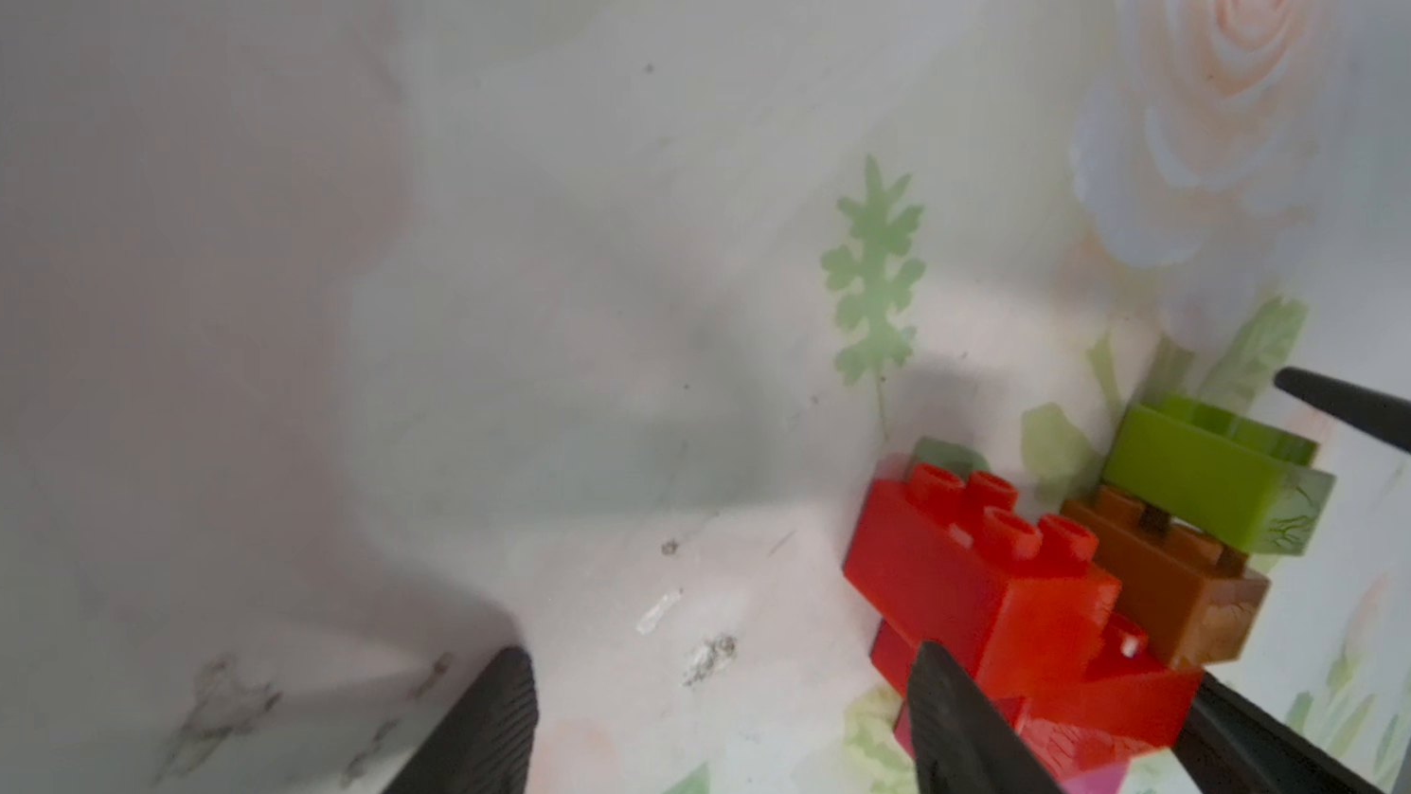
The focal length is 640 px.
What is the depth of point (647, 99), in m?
0.08
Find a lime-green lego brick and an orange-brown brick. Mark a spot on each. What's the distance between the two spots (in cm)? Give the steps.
Lime-green lego brick: at (1210, 465), depth ≈ 14.0 cm
Orange-brown brick: at (1191, 595), depth ≈ 12.9 cm
Gap in the image plane ≈ 2.5 cm
Depth gap = 14.0 - 12.9 = 1.1 cm
Straight-line distance = √(gap in the image plane² + depth gap²) = √(2.5² + 1.1²) = 2.7 cm
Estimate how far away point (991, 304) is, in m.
0.12
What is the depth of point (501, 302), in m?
0.08
